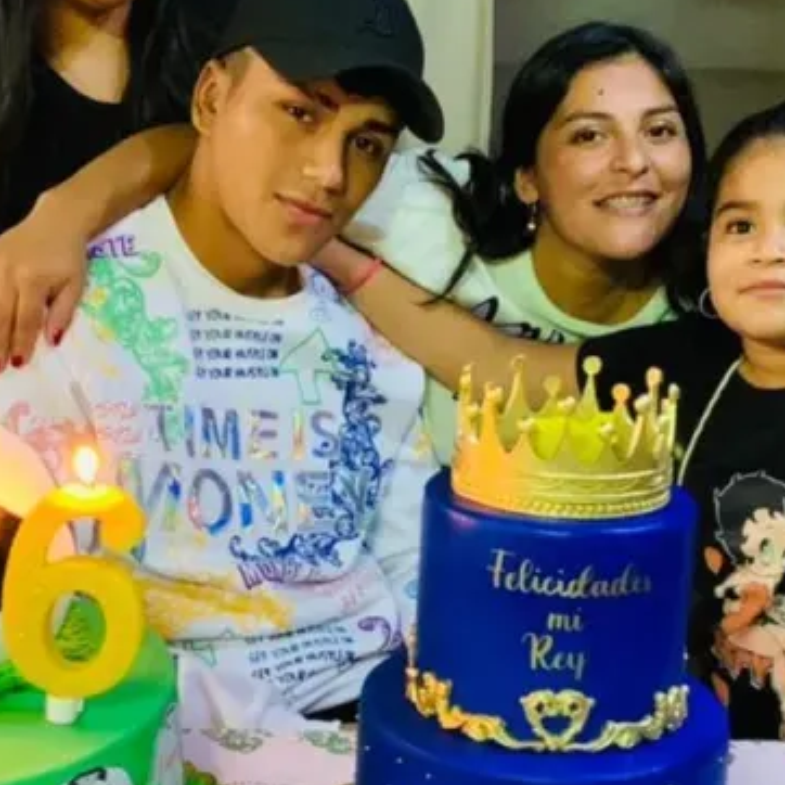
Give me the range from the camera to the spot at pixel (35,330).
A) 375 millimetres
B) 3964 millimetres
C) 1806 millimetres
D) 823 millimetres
C
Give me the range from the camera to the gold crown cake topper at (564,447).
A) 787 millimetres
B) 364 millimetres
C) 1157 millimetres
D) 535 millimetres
C
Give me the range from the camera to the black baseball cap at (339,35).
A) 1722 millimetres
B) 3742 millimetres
A
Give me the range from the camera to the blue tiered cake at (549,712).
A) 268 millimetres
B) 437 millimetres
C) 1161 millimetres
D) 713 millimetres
C
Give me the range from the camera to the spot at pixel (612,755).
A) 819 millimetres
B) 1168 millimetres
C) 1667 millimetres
B
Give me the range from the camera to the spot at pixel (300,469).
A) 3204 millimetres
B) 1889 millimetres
B
